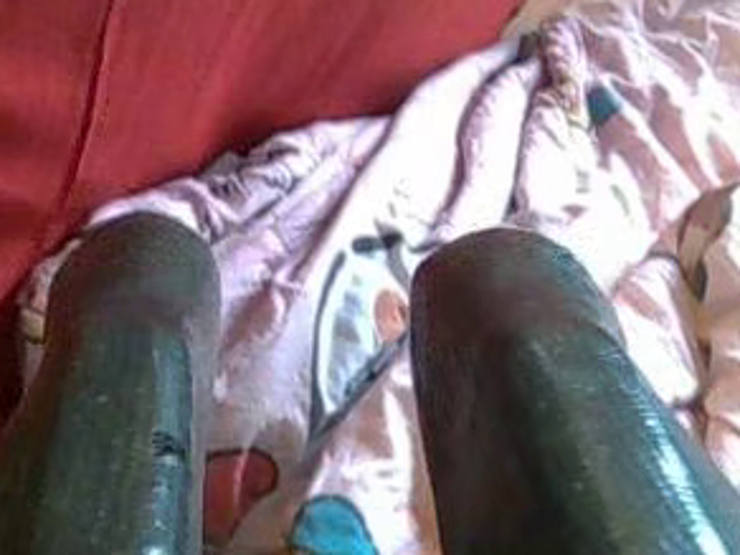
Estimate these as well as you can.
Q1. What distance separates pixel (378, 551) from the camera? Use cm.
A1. 51.0

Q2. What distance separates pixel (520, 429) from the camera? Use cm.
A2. 7.4

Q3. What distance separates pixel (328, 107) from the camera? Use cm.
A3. 74.5

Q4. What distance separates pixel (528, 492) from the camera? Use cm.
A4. 7.1

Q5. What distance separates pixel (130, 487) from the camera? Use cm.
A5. 6.2

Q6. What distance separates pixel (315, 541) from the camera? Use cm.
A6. 50.5

